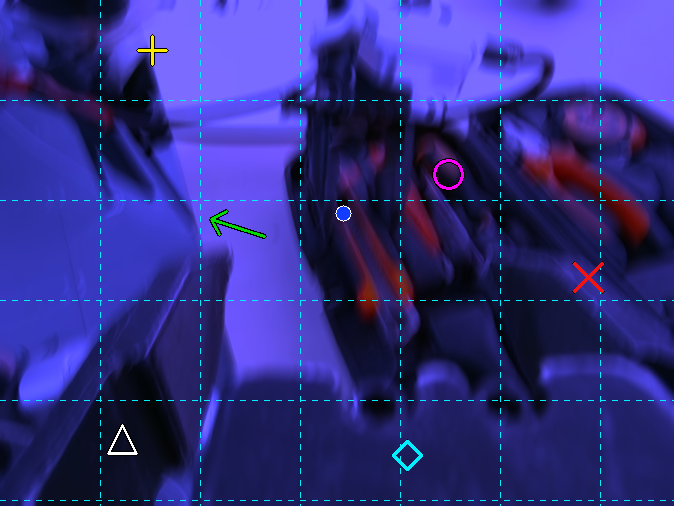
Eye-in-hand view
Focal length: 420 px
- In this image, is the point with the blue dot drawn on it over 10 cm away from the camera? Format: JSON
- {"value": true}
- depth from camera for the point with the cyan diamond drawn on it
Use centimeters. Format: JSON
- {"value_cm": 4.2}
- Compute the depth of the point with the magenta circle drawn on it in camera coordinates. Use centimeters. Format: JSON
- {"value_cm": 28.7}
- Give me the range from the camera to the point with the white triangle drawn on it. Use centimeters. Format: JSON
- {"value_cm": 5.7}
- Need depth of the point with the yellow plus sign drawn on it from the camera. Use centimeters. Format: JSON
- {"value_cm": 50.3}
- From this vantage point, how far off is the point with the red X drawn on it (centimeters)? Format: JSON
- {"value_cm": 7.2}
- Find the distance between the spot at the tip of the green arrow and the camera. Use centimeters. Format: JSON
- {"value_cm": 30.5}
